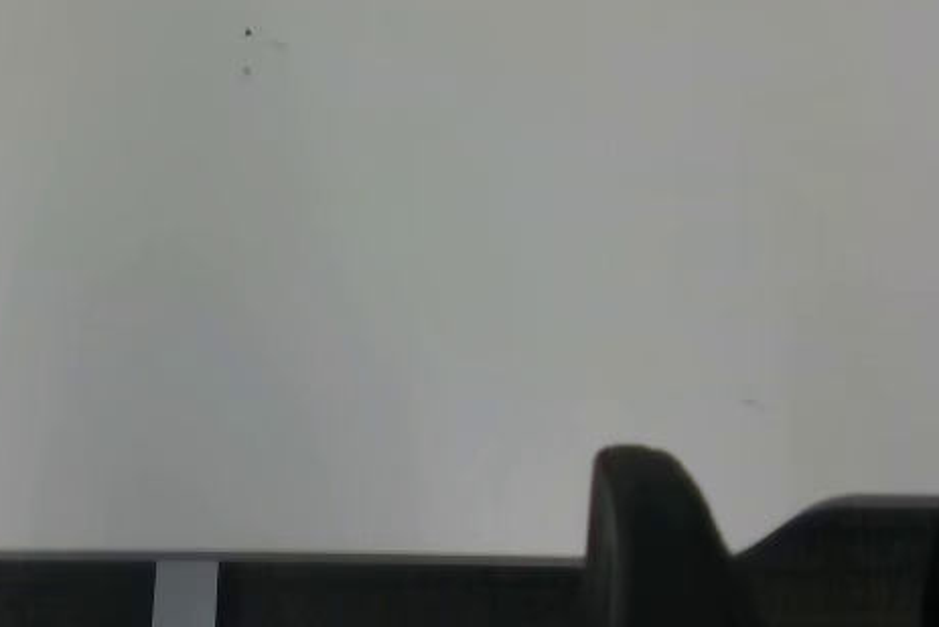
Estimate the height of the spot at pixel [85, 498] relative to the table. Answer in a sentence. Its height is 0.0 cm.
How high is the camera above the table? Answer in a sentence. The camera is at 46.5 cm.
